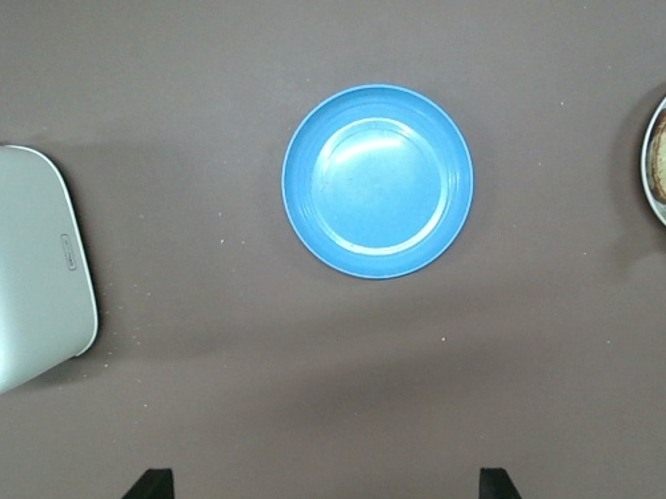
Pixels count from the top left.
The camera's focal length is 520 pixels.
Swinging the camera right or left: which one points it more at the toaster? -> Left
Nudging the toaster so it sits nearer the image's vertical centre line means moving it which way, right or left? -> Right
